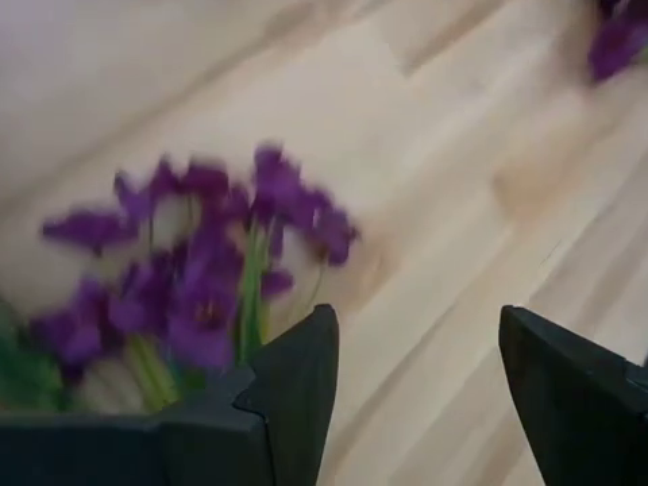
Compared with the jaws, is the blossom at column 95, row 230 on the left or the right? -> Left.
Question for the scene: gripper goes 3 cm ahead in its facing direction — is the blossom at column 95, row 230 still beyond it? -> Yes.
